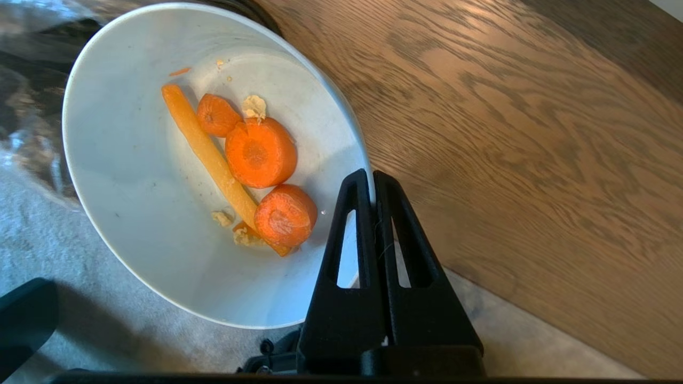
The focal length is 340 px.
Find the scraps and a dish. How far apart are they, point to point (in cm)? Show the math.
Scraps: pixel (256, 154), depth ≈ 15.1 cm
Dish: pixel (133, 186), depth ≈ 15.4 cm
Offset in the image plane ≈ 5.8 cm
Depth offset = 15.4 − 15.1 = 0.3 cm
Straight-line distance = √(offset in the image plane² + depth offset²) = √(5.8² + 0.3²) = 5.8 cm
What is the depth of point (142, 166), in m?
0.157
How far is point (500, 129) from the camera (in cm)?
54.5
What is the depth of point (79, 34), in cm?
31.1
